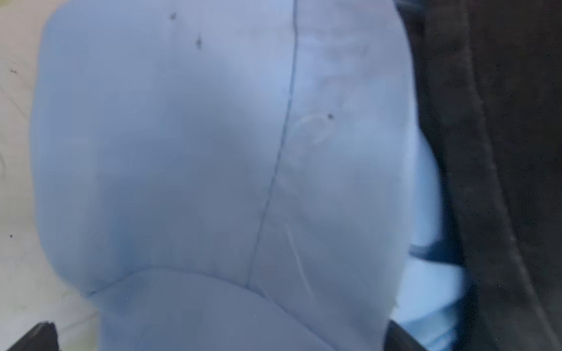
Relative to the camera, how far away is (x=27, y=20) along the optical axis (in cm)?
11.8

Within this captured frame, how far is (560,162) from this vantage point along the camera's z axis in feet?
0.320

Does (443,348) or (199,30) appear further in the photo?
(443,348)

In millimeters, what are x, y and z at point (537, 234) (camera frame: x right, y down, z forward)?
(63, 13, 99)

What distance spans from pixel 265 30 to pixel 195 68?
20mm

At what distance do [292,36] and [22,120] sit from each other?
11.3 cm

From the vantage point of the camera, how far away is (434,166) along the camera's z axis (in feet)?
0.375

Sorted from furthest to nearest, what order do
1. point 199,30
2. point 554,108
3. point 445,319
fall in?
point 445,319 → point 554,108 → point 199,30

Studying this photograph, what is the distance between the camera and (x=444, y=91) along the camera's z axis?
4.60 inches

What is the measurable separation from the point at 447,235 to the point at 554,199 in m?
0.026

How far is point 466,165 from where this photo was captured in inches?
4.28

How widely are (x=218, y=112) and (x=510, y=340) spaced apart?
0.098 m

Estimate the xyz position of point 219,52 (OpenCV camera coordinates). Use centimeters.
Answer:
(-1.5, -2.8, 7.6)

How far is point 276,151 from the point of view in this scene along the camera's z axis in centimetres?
7.9

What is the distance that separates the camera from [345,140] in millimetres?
80

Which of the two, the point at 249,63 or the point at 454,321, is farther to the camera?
the point at 454,321

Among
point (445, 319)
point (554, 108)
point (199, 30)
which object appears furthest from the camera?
point (445, 319)

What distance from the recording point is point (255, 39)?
0.260ft

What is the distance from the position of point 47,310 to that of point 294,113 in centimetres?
12.1

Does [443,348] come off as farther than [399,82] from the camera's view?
Yes

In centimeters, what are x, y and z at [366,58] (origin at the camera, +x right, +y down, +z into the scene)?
(2.0, -2.7, 8.5)

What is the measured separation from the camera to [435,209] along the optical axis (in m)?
0.111

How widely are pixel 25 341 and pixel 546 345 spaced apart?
5.21 inches
